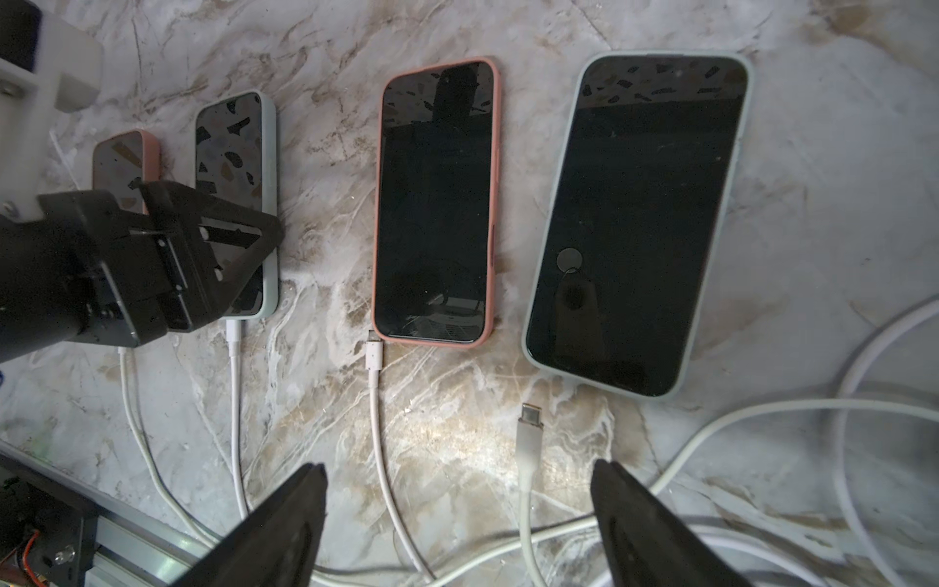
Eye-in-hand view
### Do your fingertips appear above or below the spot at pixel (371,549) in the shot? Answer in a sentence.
In the shot, the fingertips are above the spot at pixel (371,549).

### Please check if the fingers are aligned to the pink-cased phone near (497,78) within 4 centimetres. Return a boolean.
False

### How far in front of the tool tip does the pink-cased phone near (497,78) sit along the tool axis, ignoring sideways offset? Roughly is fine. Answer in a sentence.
Projected onto the approach axis, the distance from the fingertips to the pink-cased phone near (497,78) comes to 14 centimetres.

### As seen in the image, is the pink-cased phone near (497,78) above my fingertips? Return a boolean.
True.

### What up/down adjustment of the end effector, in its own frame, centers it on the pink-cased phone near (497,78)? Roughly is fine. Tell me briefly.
Move the gripper 10 centimetres up.

